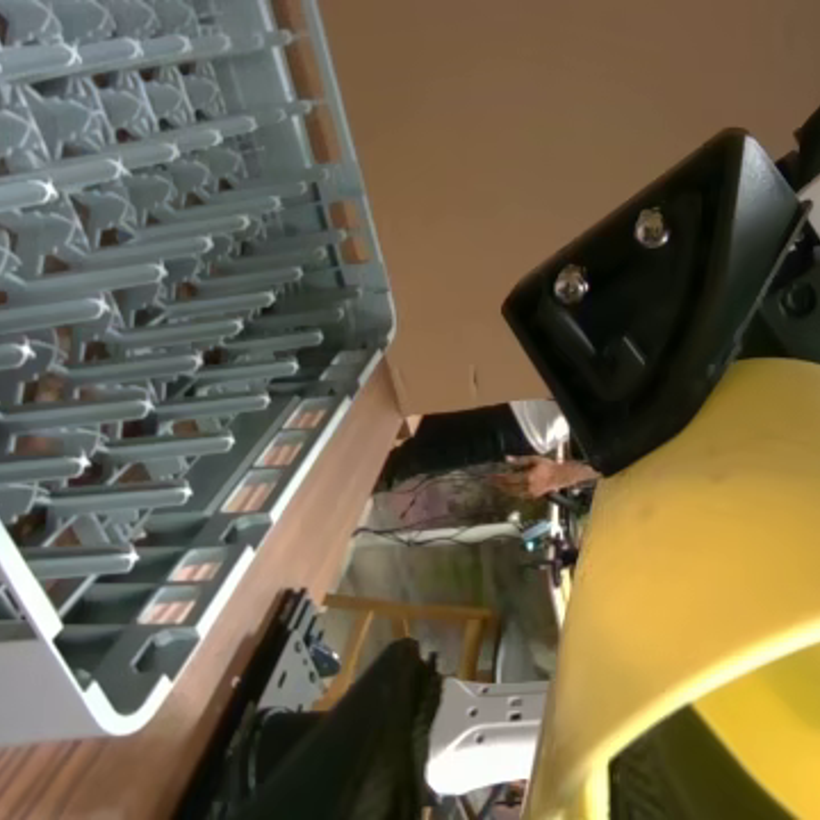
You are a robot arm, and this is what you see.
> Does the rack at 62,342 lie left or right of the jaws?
left
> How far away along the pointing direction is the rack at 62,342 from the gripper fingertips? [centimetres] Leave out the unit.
32
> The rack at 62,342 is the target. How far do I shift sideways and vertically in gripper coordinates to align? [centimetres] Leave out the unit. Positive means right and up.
[-26, -7]
